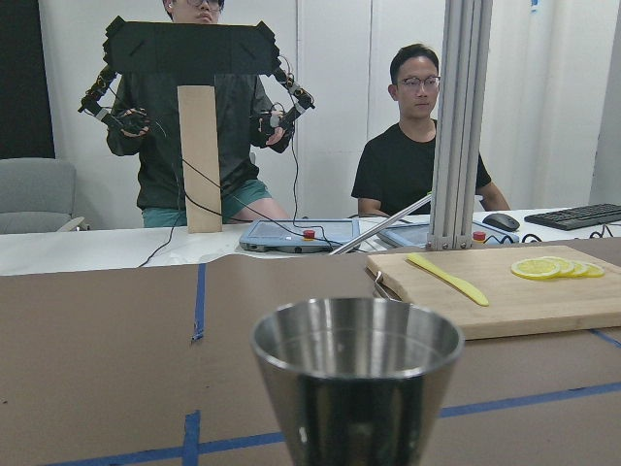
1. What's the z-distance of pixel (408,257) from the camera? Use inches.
approx. 24.9 inches
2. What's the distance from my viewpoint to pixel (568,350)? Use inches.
approx. 16.9 inches
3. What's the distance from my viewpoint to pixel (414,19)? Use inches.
approx. 101.2 inches
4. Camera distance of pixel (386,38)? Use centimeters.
approx. 255.8 centimeters
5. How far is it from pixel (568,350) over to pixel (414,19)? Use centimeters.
approx. 254.9 centimeters
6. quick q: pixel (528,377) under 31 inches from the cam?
yes
